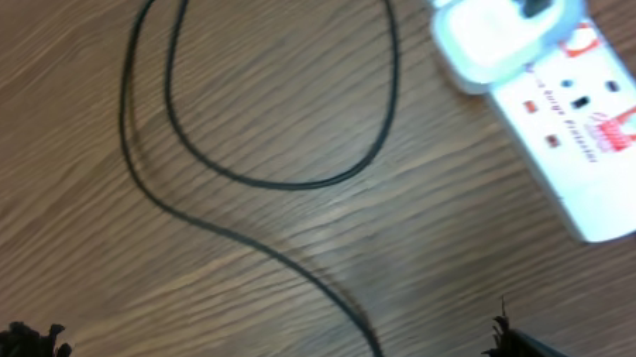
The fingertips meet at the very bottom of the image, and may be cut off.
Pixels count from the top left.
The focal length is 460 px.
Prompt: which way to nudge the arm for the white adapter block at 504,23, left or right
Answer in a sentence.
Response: Aligning the TCP with the white adapter block at 504,23 requires a shift to the right.

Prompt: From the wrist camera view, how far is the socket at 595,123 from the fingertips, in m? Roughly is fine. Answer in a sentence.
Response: The Euclidean distance from the gripper fingertips to the socket at 595,123 is 0.24 metres.

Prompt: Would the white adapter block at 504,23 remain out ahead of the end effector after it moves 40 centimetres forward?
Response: Nope.

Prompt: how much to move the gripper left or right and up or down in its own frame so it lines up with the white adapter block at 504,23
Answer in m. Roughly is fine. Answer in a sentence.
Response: To center the white adapter block at 504,23 on the tool axis, the gripper moves 0.11 metres right and 0.05 metres up.

